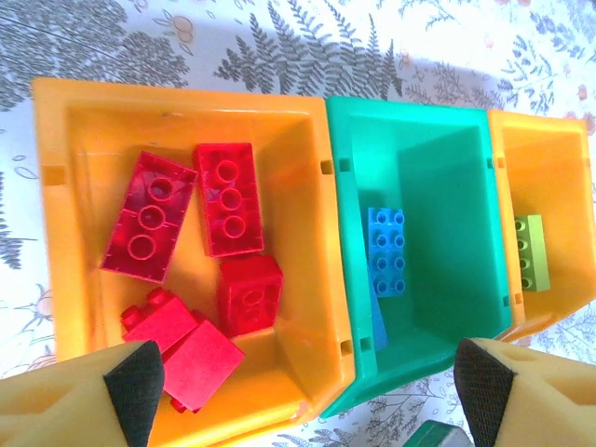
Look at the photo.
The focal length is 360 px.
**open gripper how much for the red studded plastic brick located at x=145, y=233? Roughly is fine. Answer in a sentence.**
Width-wise, the red studded plastic brick located at x=145, y=233 comes in at 30 mm.

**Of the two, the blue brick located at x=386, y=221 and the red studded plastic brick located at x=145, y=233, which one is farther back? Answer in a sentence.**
Between the blue brick located at x=386, y=221 and the red studded plastic brick located at x=145, y=233, the more distant from the lens is the blue brick.

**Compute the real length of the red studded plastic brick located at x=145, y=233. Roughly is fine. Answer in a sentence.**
The maximum extent of the red studded plastic brick located at x=145, y=233 is roughly 62 mm.

